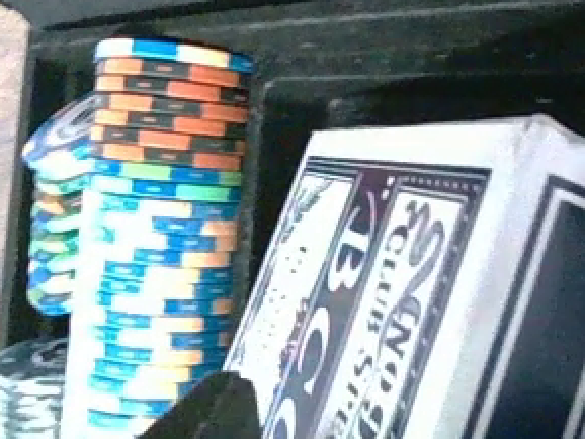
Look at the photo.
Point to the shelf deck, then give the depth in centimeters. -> no shelf deck in this image
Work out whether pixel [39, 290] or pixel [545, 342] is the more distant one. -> pixel [39, 290]
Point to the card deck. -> [444, 338]
